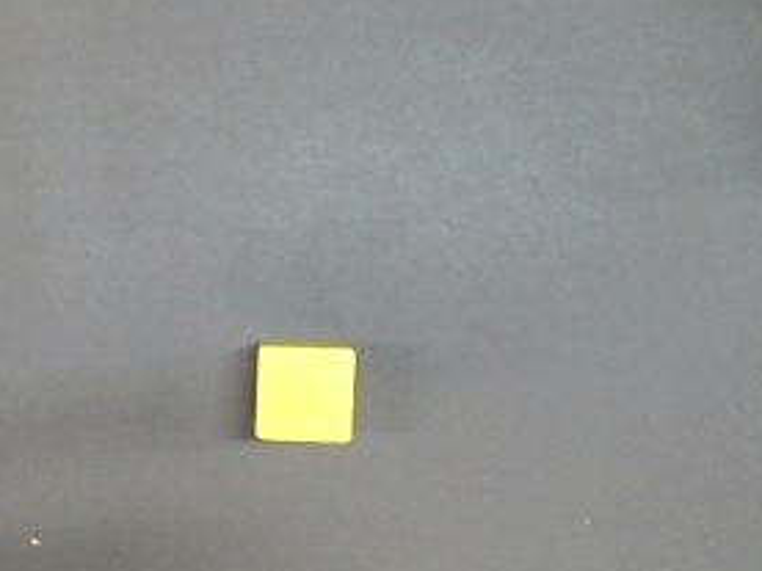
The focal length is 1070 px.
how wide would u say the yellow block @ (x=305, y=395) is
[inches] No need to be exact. 2
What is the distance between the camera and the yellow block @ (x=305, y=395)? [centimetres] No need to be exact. 55
